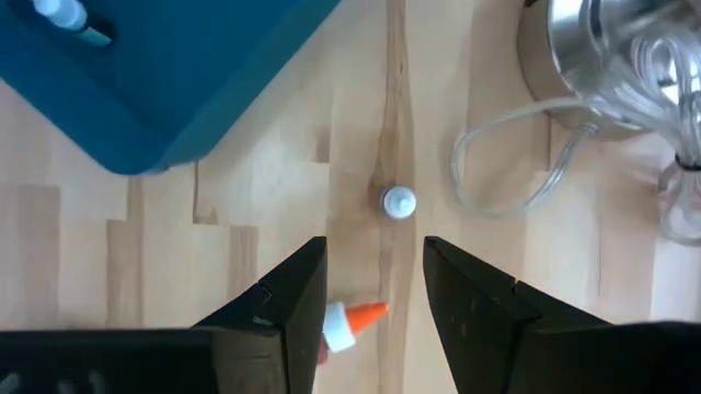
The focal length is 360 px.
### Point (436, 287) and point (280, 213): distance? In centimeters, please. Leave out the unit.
15.4

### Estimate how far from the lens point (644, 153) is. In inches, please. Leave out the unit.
9.3

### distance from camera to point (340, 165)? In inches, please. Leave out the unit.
9.1

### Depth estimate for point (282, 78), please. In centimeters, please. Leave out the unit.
23.0

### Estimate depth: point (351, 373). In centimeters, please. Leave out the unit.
23.7

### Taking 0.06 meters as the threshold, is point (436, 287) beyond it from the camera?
yes

